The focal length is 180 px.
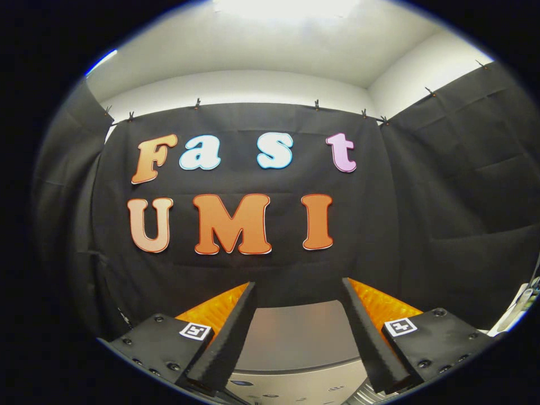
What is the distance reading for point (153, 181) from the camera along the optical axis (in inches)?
33.89

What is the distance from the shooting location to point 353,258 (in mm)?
829

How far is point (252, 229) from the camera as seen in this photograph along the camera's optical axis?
837 millimetres

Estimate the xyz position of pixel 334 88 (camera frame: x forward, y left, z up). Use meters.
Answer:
(1.442, -0.587, 1.350)

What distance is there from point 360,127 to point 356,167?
1.230ft

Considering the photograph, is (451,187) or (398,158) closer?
(451,187)

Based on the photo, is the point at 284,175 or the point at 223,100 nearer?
the point at 284,175

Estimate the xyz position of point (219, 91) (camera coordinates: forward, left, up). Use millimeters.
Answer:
(1290, 482, 1095)

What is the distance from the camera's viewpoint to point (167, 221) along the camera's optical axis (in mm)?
821

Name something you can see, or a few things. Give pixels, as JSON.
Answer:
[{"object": "washing machine", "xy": [299, 343]}]

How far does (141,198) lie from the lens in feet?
2.747

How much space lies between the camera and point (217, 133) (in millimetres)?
947

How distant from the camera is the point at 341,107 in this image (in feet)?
4.368

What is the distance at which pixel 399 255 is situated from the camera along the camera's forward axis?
33.55 inches

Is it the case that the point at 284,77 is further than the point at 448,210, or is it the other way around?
the point at 284,77

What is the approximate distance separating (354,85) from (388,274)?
7.090 ft

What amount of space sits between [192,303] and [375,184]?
1.257 metres

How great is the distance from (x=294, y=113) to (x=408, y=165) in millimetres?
803
